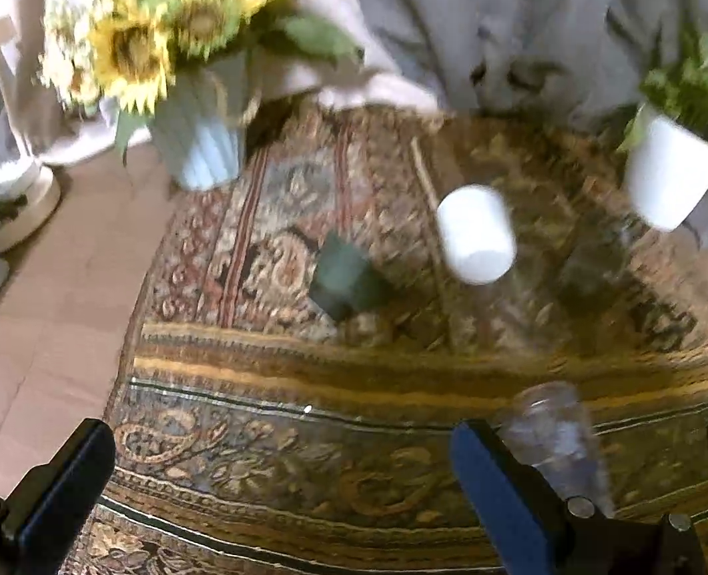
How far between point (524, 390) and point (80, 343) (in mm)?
385

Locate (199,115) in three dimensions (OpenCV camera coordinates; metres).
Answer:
(-0.155, -0.184, 0.382)

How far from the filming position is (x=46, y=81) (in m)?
0.266

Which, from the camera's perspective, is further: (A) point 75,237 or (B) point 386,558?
(A) point 75,237

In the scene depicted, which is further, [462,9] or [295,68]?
[295,68]

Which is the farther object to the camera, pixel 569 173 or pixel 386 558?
pixel 569 173

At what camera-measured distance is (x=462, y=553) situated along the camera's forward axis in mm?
216

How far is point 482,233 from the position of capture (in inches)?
13.22

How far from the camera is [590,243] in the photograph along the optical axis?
335 millimetres

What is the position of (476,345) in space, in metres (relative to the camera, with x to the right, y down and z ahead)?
(0.101, 0.046, 0.323)

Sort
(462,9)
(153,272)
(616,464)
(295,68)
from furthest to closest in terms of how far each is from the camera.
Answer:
(295,68), (462,9), (153,272), (616,464)

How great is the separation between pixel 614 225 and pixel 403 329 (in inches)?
13.26

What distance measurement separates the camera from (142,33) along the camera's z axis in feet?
0.849

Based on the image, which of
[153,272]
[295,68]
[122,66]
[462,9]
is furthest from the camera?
[295,68]

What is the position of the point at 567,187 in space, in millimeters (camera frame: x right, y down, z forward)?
(293, -134, 490)

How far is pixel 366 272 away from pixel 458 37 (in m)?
0.354

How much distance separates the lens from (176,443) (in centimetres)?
25.7

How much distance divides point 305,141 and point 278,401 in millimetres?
380

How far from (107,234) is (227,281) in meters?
0.186

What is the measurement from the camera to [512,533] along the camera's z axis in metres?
0.074

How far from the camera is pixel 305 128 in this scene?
56.2cm

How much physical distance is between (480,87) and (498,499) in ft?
1.797

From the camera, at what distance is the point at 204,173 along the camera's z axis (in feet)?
1.473
